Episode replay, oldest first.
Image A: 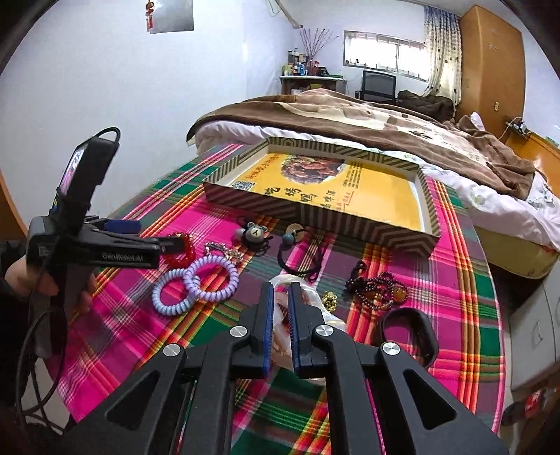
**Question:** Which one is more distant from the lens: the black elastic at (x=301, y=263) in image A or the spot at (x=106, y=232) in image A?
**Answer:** The black elastic at (x=301, y=263) in image A

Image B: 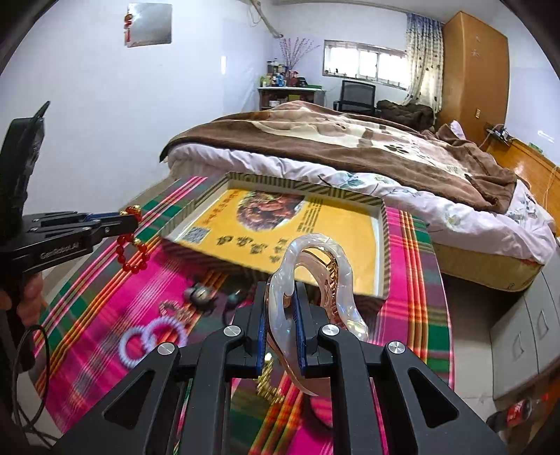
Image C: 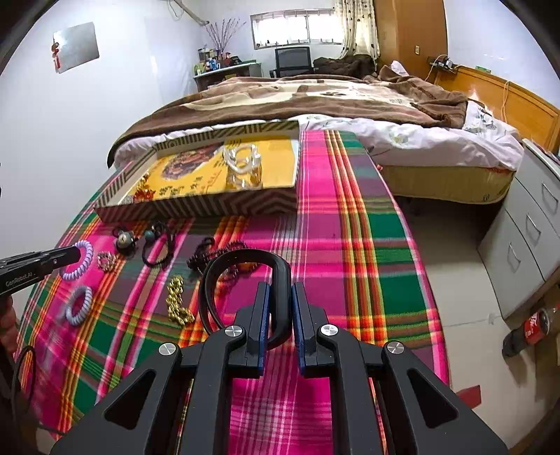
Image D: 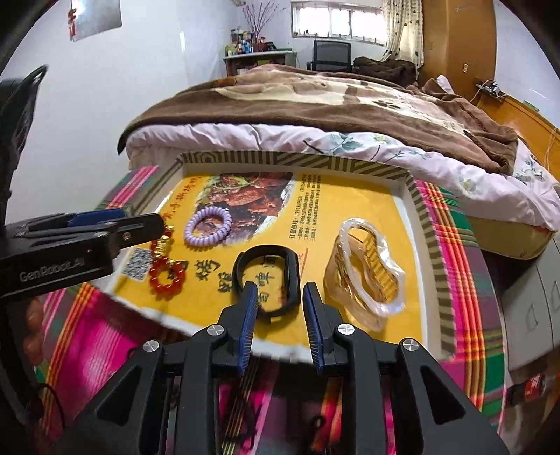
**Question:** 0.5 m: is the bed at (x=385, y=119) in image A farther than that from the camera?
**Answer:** Yes

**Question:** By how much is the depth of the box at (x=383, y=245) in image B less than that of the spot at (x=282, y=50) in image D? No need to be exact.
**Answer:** 1.54 m

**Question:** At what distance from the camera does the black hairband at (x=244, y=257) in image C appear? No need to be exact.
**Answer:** 0.14 m

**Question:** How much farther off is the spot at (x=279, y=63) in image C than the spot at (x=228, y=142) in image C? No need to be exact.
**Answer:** 1.64 m

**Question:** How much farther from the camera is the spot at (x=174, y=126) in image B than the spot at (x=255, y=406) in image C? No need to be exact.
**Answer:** 1.30 m

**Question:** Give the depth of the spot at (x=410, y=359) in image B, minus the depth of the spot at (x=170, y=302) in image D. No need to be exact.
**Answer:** -0.11 m

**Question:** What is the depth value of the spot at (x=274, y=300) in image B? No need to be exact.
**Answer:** 0.10 m

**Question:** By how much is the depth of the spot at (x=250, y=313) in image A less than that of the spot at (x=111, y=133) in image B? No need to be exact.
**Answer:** 0.84 m

